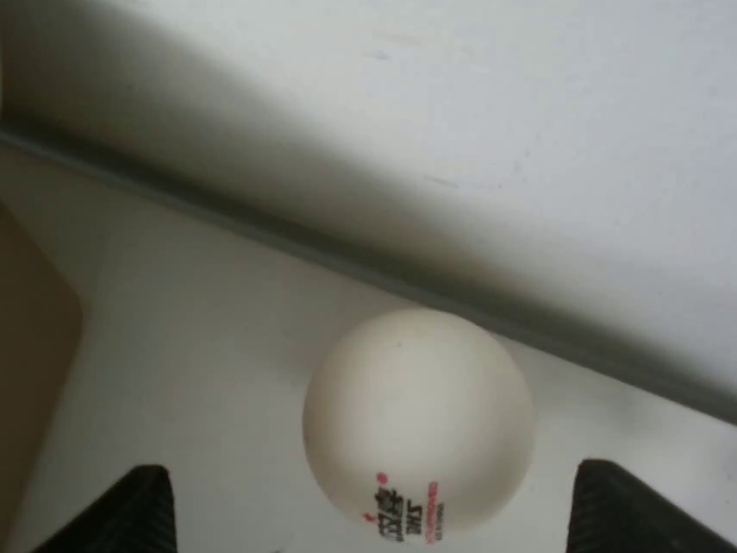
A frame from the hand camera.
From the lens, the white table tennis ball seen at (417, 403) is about 12cm away.
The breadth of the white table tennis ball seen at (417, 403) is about 4cm.
